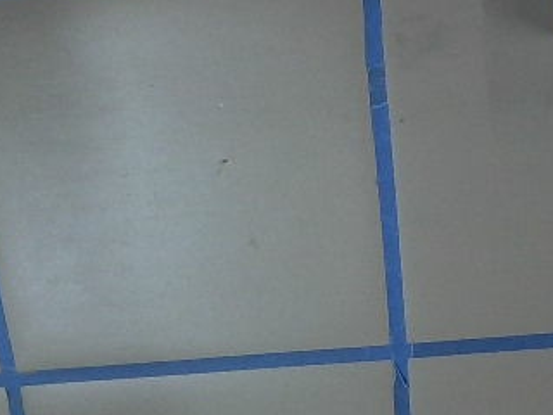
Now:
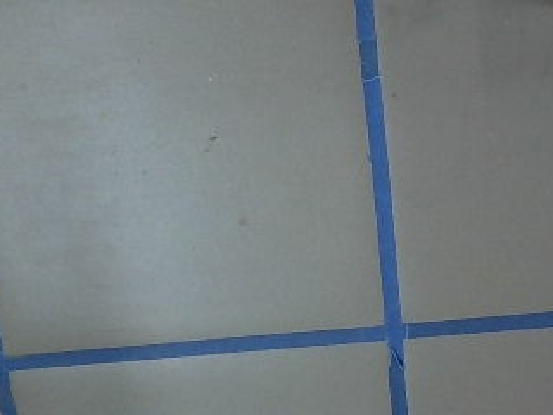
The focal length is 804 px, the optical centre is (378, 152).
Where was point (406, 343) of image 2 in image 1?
[411, 362]
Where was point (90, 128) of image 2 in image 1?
[103, 151]
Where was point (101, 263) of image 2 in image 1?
[112, 282]
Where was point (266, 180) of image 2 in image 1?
[275, 203]
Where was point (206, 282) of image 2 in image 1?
[215, 302]
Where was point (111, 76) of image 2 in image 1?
[124, 101]
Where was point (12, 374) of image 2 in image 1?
[24, 389]
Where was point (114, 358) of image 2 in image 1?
[124, 375]
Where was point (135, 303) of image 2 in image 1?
[145, 321]
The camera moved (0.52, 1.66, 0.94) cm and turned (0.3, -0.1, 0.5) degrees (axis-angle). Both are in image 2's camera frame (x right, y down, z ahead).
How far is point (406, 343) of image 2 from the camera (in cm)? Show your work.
Same point in image 1: (411, 362)
Lens distortion: small
Without the rotation = (411, 362) rotated by (-0.3, 0.1, -0.5) degrees = (414, 366)
Parallax in y = 366 - 343 = 23 px
Pixels from centre = 366 - 152 = 214 px
Depth = (focal length * move down - pixels from centre * move ahead) / parallax = (804 * 1.66 - 214 * 0.94) / 23 = (1334.64 - 201.16) / 23 = 1133.48 / 23 = 49.3 cm
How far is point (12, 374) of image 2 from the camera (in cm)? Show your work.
Same point in image 1: (24, 389)
Lens distortion: small
Without the rotation = (24, 389) rotated by (-0.3, 0.1, -0.5) degrees = (27, 396)
Parallax in y = 396 - 374 = 22 px
Pixels from centre = 396 - 152 = 244 px
Depth = (focal length * move down - pixels from centre * move ahead) / parallax = (804 * 1.66 - 244 * 0.94) / 22 = (1334.64 - 229.36) / 22 = 1105.28 / 22 = 50.2 cm
